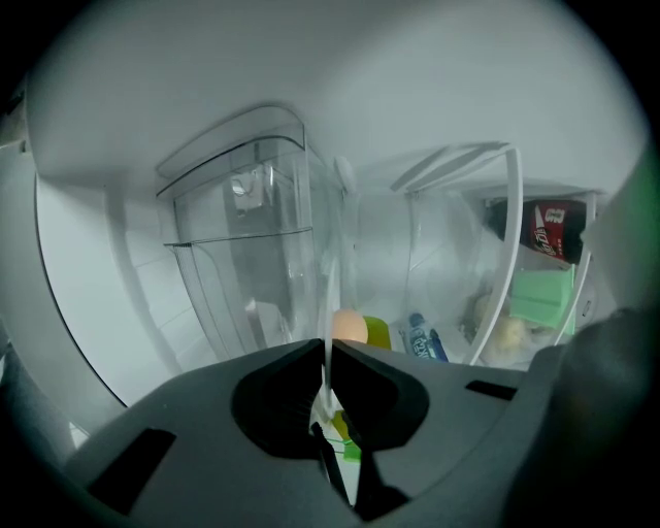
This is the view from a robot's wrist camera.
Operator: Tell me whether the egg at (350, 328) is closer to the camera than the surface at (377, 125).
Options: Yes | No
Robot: No
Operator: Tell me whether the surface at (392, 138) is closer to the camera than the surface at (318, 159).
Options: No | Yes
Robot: Yes
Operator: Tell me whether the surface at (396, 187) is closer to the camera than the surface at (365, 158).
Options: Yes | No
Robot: No
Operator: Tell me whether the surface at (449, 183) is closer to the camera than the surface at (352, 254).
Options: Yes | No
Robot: Yes
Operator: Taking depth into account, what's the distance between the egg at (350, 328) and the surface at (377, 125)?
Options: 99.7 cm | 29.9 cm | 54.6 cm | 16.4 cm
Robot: 16.4 cm
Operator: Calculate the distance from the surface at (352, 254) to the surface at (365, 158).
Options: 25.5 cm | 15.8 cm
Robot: 25.5 cm
